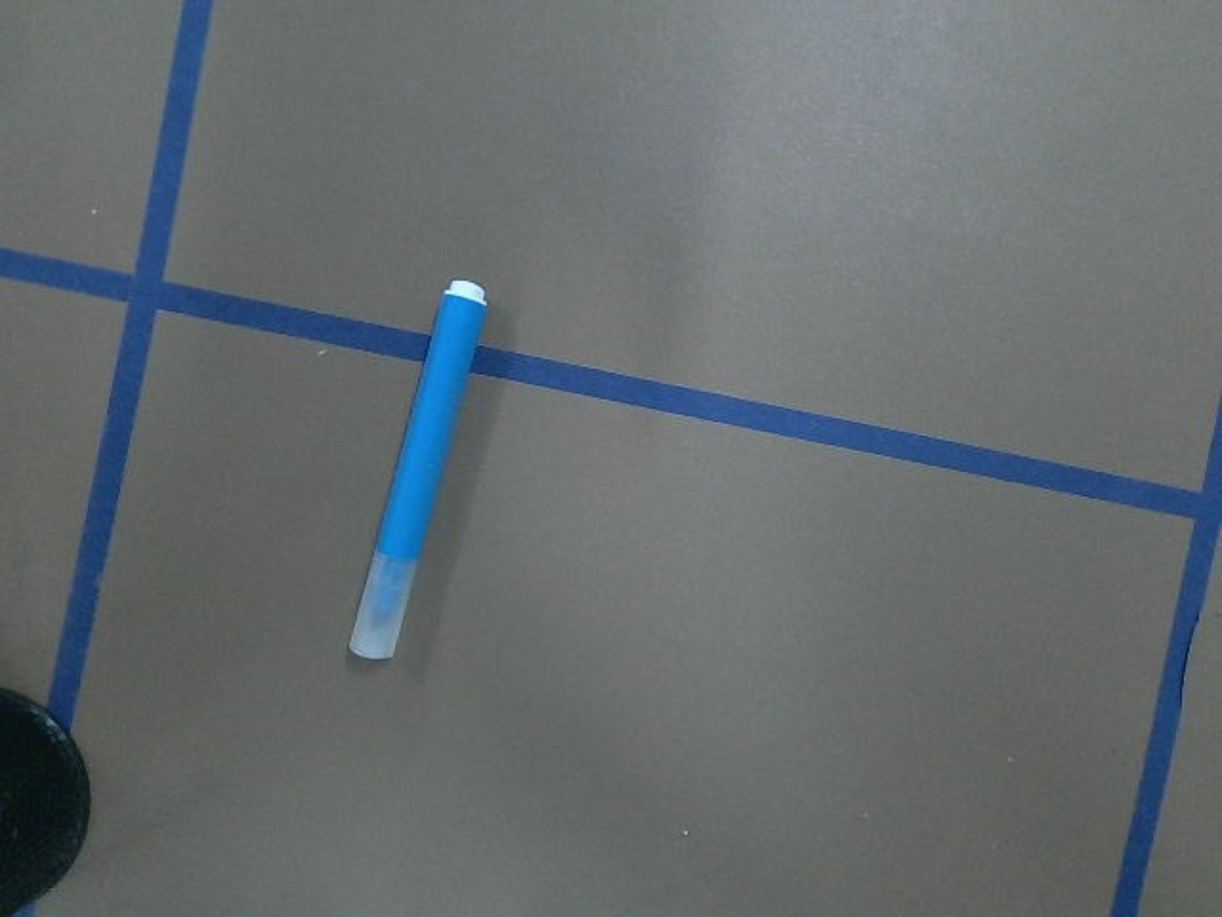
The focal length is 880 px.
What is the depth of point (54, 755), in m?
0.30
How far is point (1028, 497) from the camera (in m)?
0.32
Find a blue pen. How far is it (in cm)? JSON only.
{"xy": [461, 316], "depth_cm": 30.2}
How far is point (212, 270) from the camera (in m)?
0.31
